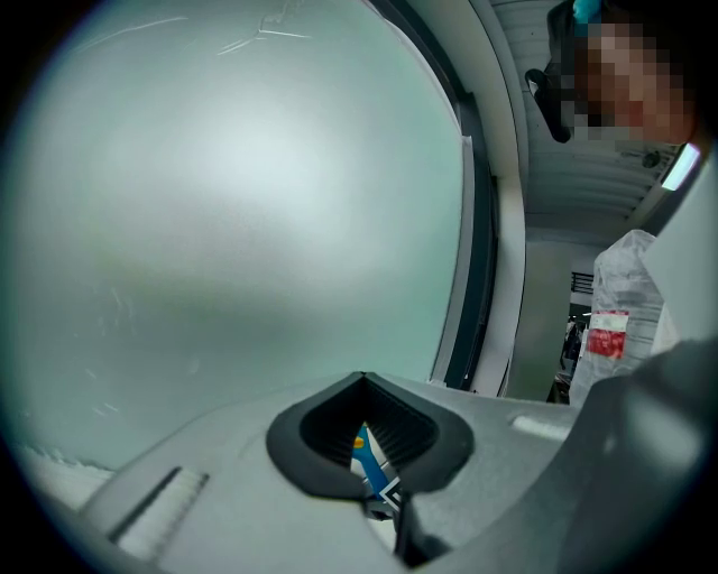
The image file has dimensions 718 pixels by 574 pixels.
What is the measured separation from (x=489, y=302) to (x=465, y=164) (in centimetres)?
111.5

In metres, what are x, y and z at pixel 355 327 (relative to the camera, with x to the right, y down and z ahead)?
(-0.008, 0.063, 0.267)

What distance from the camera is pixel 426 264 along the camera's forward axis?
42.1cm

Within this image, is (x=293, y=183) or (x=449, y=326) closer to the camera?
(x=293, y=183)

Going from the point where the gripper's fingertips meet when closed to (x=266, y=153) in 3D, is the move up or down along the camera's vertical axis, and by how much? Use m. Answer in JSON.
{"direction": "up", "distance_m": 0.197}

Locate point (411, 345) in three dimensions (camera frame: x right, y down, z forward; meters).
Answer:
(0.135, 0.152, 0.428)

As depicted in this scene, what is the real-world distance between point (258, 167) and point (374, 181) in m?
0.178

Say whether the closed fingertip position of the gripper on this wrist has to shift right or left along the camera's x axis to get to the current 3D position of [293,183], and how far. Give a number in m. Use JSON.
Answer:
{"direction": "left", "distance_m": 0.083}

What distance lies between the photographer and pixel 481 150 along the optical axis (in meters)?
0.606

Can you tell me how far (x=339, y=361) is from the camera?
0.255 m

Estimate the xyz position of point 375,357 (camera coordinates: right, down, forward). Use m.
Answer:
(0.029, 0.135, 0.320)

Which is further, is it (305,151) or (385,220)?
(385,220)

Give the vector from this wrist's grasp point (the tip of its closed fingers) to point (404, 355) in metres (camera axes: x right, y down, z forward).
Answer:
(0.105, 0.120, 0.301)

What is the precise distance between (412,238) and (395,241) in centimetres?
6.6

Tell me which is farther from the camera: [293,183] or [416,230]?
[416,230]

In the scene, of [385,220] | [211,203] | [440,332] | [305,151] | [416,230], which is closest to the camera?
[211,203]

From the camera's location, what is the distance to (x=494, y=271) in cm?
125.0

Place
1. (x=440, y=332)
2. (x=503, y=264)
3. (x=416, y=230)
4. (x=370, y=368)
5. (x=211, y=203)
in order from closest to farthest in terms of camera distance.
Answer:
1. (x=211, y=203)
2. (x=370, y=368)
3. (x=416, y=230)
4. (x=440, y=332)
5. (x=503, y=264)

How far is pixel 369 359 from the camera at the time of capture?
1.011 ft

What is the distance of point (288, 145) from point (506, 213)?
6.190 ft

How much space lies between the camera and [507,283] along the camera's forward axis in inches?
45.90

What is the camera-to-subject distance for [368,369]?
31.4cm

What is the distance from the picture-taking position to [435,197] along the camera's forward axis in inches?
16.70

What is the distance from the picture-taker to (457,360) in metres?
0.570

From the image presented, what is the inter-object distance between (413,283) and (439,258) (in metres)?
0.172

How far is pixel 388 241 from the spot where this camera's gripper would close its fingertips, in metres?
0.235

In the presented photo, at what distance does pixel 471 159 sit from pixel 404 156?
2.153 ft
